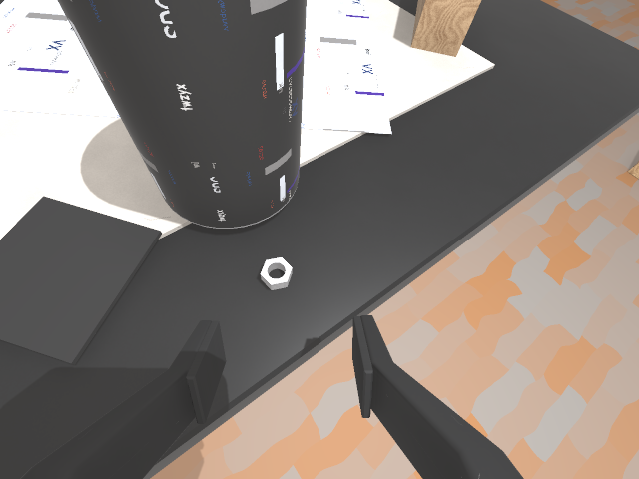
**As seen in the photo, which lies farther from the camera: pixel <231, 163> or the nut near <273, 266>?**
the nut near <273, 266>

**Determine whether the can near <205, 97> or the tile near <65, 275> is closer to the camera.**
the can

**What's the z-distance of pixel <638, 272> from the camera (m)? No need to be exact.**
~0.94m

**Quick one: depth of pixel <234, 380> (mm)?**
~126mm

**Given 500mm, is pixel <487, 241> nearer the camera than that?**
no

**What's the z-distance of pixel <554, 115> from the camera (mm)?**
~238mm

